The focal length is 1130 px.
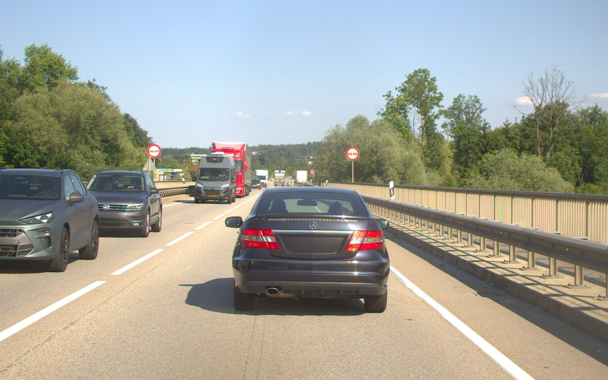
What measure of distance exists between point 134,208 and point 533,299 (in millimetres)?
14802

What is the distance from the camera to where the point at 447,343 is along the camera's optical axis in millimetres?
10707

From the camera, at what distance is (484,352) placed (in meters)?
10.2

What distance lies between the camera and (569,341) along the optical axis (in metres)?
11.0

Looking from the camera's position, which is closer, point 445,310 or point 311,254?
point 311,254

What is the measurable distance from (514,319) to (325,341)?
2.90 metres

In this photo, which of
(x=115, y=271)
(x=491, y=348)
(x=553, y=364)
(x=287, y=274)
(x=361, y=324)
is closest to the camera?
(x=553, y=364)

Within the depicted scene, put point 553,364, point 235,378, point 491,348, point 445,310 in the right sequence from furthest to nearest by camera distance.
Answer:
point 445,310, point 491,348, point 553,364, point 235,378

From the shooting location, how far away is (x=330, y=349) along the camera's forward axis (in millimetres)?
10291

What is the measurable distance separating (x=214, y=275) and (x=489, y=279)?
14.0 ft

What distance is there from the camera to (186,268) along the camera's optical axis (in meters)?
19.3

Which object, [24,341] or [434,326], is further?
[434,326]

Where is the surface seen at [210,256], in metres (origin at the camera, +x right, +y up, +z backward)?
(-1.85, -1.30, -22.24)

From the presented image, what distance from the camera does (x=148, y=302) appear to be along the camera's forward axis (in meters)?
13.8

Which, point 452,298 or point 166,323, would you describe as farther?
point 452,298

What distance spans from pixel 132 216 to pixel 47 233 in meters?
10.3

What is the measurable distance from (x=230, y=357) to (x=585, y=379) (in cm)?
293

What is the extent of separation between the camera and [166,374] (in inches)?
348

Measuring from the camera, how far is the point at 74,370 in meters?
8.86

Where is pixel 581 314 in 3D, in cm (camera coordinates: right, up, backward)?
(293, -130, -1189)

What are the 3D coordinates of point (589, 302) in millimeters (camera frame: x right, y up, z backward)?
(3250, -1272, -12870)

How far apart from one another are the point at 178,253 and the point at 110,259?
102 inches

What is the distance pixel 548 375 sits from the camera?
29.5ft
